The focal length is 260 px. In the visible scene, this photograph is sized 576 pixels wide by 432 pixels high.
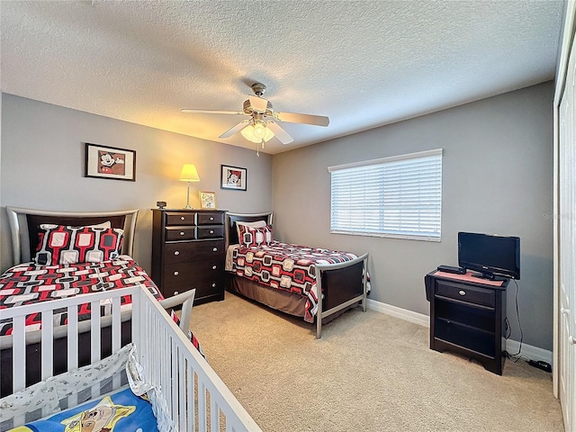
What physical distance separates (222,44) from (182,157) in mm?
2367

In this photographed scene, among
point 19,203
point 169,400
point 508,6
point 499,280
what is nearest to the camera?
point 169,400

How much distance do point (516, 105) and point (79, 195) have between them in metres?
4.66

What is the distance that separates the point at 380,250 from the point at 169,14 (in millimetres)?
3122

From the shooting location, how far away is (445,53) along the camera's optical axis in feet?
6.10

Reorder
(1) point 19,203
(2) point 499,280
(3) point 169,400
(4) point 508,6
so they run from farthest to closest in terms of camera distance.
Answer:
(1) point 19,203 → (2) point 499,280 → (4) point 508,6 → (3) point 169,400

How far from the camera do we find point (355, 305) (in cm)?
326

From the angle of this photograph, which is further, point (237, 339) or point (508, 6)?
point (237, 339)

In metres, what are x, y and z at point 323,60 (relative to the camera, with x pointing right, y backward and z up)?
(0.27, -1.97, 1.18)

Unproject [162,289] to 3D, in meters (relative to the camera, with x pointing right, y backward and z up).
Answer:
(-1.56, -3.20, -0.91)

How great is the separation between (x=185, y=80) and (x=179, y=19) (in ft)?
2.45

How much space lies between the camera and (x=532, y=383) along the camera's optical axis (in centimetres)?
194

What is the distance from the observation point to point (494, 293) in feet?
6.88

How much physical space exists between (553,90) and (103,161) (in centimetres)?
462

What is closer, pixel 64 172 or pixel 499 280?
pixel 499 280

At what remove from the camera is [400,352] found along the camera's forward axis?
2367 mm

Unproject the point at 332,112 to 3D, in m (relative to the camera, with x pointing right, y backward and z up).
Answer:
(0.51, -2.95, 1.19)

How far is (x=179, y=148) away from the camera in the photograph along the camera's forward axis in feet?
12.5

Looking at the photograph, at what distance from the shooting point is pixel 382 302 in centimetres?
333

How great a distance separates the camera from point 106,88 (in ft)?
8.01

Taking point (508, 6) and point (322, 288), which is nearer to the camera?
point (508, 6)

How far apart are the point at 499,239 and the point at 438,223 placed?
2.29ft

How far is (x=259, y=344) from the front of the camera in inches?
97.4
